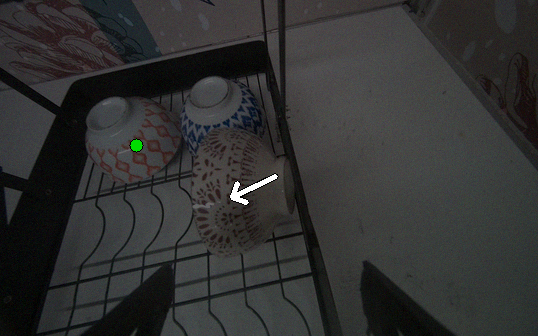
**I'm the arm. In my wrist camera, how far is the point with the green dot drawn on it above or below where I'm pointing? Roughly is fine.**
Up 0.01 m.

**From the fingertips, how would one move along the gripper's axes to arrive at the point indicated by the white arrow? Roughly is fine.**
Left 0.03 m, up 0.01 m, forward 0.05 m.

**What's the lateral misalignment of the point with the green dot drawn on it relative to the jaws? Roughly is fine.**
Left 0.15 m.

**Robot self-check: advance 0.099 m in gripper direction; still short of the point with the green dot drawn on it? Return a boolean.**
True

